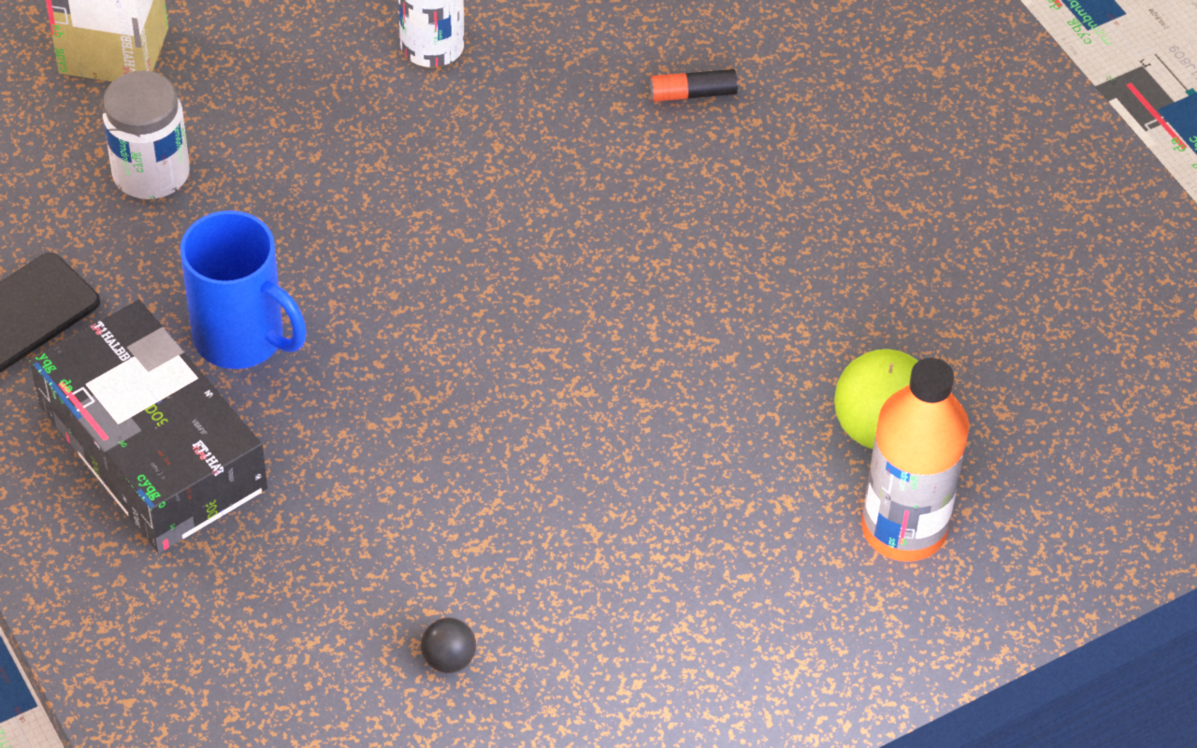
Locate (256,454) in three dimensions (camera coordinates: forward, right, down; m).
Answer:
(2.279, -0.251, 0.059)

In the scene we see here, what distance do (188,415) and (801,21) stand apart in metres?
0.66

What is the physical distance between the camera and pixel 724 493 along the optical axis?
232.9 cm

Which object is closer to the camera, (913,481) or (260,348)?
(913,481)

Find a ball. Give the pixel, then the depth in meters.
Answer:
[448, 645], 2.202 meters

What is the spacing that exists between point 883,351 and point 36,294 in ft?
2.16

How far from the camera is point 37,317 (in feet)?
7.88

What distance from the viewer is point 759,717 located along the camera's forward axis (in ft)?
7.27

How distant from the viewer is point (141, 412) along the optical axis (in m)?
2.29

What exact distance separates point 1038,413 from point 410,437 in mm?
482

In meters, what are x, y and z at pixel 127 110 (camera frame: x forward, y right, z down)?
(2.415, -0.367, -0.205)

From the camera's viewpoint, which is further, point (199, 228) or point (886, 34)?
point (886, 34)

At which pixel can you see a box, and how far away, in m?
(149, 424), 2.281 m

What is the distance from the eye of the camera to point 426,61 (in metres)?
2.56

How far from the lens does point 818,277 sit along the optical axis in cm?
245.3

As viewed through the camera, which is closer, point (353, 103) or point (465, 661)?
point (465, 661)

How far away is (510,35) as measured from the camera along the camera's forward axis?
2.60 m

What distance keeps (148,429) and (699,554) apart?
41.6 centimetres

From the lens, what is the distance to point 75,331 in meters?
2.40
